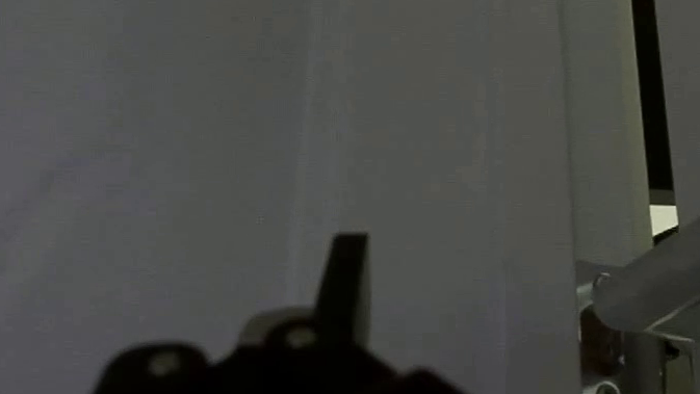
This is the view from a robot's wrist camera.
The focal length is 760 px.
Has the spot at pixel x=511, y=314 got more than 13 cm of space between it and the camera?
yes

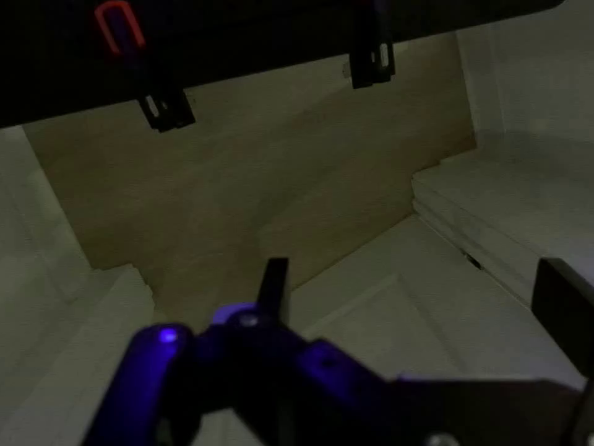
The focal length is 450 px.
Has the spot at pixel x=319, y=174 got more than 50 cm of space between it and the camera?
yes

